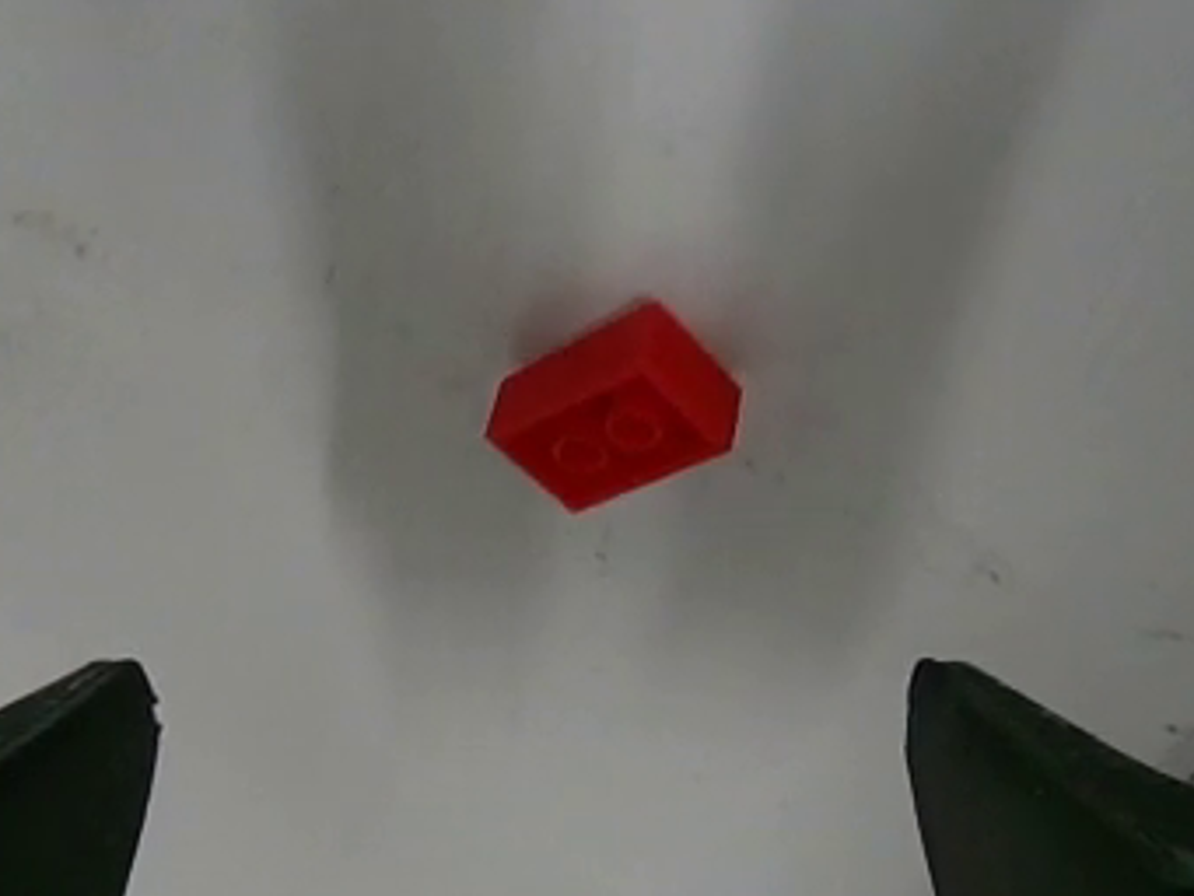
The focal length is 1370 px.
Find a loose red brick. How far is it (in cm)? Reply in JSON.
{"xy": [611, 400], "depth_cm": 14.6}
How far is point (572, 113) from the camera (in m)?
0.130
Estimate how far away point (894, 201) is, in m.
0.131
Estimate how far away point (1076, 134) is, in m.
0.121
